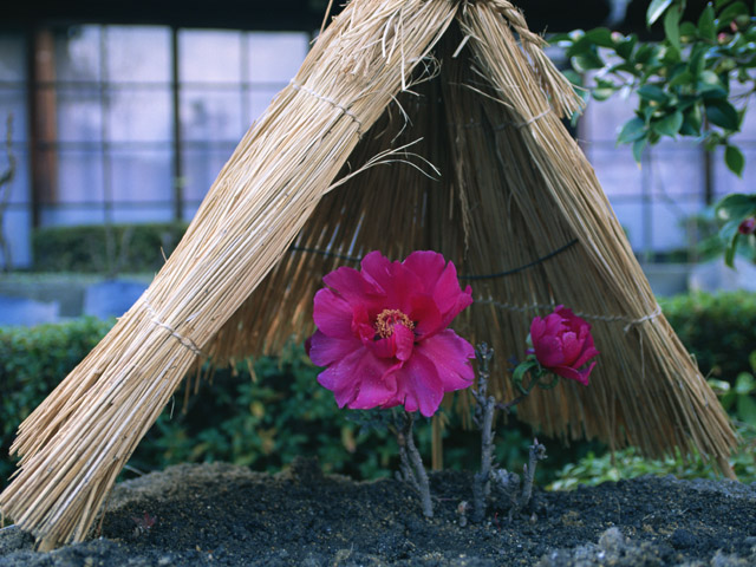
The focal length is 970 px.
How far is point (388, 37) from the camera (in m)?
0.935
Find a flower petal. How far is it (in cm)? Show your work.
Pixel: (357, 379)
Edge pixels: (318, 376), (395, 388)
Apparent size = sqrt((395 - 318)**2 + (388 - 376)**2) = 78 px
Physical size ~ 7.4 cm
Distance from the camera = focal length * physical size / apparent size = 970 * 7.4 / 78 = 92.0 cm
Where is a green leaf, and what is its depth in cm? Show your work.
Pixel: (673, 27)
Edge pixels: (672, 8), (678, 52)
Apparent size = sqrt((678 - 672)**2 + (52 - 8)**2) = 44 px
Physical size ~ 5.2 cm
Distance from the camera = focal length * physical size / apparent size = 970 * 5.2 / 44 = 114.6 cm
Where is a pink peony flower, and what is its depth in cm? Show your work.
Pixel: (391, 333)
Edge pixels: (328, 389), (456, 274)
Apparent size = sqrt((456 - 328)**2 + (389 - 274)**2) = 172 px
Physical size ~ 16.5 cm
Distance from the camera = focal length * physical size / apparent size = 970 * 16.5 / 172 = 93.1 cm
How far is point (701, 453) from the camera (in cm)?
105.4
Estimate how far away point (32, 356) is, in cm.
135.1
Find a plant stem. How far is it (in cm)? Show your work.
Pixel: (487, 435)
Edge pixels: (482, 520), (484, 343)
Apparent size = sqrt((484 - 482)**2 + (520 - 343)**2) = 177 px
Physical size ~ 18.3 cm
Distance from the camera = focal length * physical size / apparent size = 970 * 18.3 / 177 = 100.3 cm
